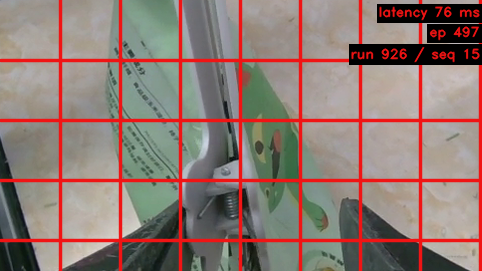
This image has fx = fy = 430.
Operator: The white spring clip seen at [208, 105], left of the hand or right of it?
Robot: left
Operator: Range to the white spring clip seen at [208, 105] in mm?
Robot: approximately 126 millimetres
